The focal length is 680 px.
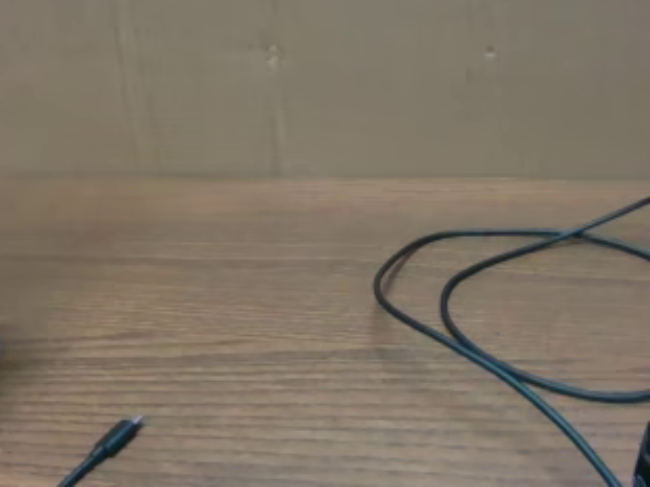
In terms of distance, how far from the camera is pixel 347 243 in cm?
52.3

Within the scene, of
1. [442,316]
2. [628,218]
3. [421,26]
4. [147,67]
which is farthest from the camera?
[147,67]

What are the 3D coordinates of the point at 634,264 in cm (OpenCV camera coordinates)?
(21.1, 1.4, 46.7)

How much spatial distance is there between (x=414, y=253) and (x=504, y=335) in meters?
0.109

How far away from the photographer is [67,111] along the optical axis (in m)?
0.658

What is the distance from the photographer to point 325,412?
365mm

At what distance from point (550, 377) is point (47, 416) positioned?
10.89 inches

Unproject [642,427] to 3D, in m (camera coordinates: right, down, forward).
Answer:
(0.154, 0.089, 0.338)

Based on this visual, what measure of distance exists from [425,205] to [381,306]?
0.149 m

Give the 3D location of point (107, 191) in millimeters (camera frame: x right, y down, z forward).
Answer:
(-209, -50, 645)

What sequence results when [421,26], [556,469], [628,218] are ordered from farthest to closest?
1. [421,26]
2. [628,218]
3. [556,469]

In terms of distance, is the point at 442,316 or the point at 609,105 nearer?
the point at 442,316

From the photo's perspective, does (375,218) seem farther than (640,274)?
Yes

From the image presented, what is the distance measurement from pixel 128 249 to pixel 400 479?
1.008ft

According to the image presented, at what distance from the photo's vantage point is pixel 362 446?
342mm

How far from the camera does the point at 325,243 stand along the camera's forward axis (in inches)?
20.71

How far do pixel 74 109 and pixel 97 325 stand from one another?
0.293m

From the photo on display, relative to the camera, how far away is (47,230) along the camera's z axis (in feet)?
1.904

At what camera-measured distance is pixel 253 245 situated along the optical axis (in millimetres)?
531

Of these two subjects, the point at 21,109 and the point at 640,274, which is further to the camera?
the point at 21,109

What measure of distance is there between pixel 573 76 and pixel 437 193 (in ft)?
0.483

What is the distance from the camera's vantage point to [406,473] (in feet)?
1.070

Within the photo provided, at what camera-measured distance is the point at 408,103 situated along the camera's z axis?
59.4cm
